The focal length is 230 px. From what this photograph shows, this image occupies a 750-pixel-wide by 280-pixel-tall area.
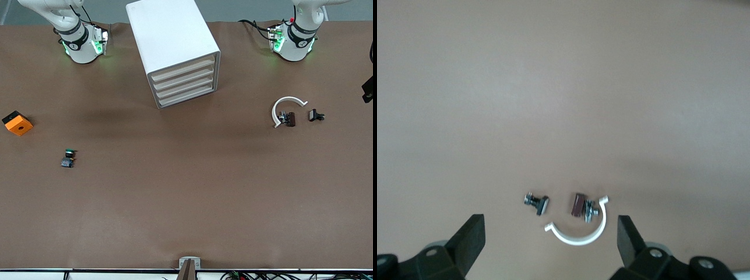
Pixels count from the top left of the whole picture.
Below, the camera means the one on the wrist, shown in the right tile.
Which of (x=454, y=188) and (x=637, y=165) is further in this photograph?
(x=454, y=188)

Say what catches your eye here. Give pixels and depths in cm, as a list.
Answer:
- white C-shaped clip (578, 241): 64.1 cm

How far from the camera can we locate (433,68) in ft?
2.083

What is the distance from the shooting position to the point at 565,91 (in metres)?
0.614

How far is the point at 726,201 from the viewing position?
0.609 meters

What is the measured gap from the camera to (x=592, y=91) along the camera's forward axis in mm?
609

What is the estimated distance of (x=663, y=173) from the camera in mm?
614

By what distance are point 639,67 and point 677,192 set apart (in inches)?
13.97

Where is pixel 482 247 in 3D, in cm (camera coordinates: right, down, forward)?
(-5.5, 7.0, 15.0)

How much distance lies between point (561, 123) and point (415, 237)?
0.568 metres

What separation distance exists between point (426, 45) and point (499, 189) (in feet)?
1.504

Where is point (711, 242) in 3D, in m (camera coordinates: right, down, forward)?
(0.407, 0.279, 0.622)

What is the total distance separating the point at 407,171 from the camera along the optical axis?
669 mm

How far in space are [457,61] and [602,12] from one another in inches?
16.52

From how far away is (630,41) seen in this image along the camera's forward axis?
0.589 m

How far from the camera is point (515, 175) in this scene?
0.646 metres

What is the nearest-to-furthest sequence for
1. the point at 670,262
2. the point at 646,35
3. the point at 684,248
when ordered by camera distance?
1. the point at 670,262
2. the point at 646,35
3. the point at 684,248

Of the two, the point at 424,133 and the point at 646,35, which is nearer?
the point at 646,35
